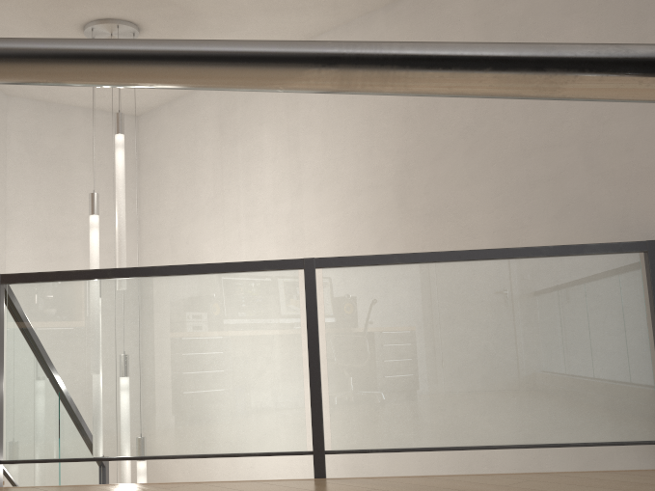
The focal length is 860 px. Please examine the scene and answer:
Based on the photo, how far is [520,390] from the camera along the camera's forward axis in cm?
397

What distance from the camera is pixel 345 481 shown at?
381 centimetres

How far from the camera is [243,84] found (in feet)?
0.79

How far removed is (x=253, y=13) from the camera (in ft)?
17.7

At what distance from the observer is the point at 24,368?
404 centimetres

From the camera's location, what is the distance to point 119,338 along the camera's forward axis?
13.3 feet

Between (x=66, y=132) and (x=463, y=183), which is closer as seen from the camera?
(x=463, y=183)

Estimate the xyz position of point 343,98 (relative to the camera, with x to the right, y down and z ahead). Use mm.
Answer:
(108, -970, 5643)

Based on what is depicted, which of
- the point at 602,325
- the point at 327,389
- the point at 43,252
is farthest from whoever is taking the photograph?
the point at 43,252

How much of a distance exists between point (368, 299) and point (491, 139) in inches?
52.5

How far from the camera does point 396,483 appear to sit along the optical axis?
12.2ft

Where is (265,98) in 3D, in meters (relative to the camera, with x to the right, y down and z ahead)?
(-0.45, -1.08, 6.24)

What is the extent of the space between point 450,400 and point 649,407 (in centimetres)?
87

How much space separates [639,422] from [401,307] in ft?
3.77

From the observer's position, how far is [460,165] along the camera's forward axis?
4934 mm

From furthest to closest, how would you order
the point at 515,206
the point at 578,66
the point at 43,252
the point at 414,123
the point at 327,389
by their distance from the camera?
the point at 43,252, the point at 327,389, the point at 414,123, the point at 515,206, the point at 578,66

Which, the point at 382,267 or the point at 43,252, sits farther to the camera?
the point at 43,252

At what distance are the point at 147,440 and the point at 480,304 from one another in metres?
1.67

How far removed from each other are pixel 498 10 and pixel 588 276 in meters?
1.65

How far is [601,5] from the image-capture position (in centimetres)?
434

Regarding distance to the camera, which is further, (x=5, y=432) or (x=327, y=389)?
(x=327, y=389)

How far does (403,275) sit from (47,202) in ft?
12.8

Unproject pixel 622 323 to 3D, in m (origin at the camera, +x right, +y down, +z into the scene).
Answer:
(1.33, 0.35, 3.99)
